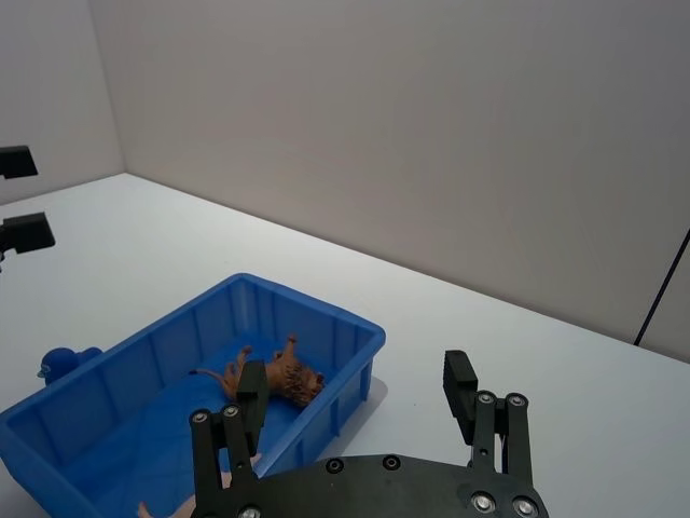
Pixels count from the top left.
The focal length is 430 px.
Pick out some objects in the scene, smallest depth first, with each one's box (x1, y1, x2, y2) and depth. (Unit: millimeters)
blue plastic bin: [0, 274, 385, 518]; 344 mm
blue bird toy: [38, 347, 102, 385]; 371 mm
brown lion figurine: [191, 336, 325, 407]; 374 mm

